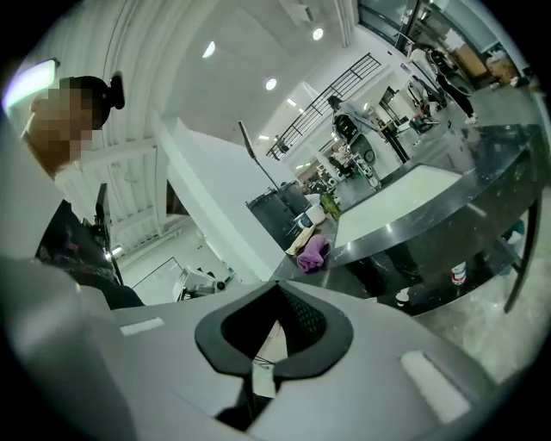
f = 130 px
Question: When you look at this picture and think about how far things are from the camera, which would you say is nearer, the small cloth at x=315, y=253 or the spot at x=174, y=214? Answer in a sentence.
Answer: It's the small cloth at x=315, y=253.

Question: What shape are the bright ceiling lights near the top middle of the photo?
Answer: They look round.

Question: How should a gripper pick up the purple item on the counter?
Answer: Pinch a raised fold of the fabric and lift it gently straight up.

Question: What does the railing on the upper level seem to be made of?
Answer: It seems to be made of dark-painted metal.

